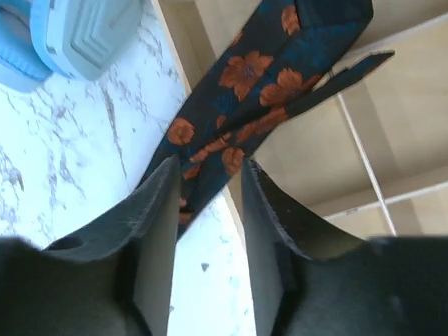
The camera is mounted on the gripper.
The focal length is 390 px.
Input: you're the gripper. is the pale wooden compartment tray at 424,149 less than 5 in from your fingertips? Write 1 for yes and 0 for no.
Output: 0
